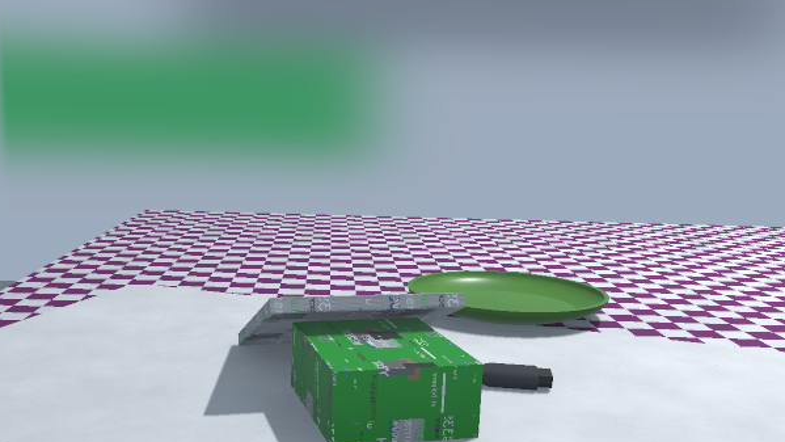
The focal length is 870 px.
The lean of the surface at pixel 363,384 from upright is 0 deg.
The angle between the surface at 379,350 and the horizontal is 0 deg.
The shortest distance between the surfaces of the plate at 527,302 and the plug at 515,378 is 11 cm.
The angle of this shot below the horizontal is 7 deg.
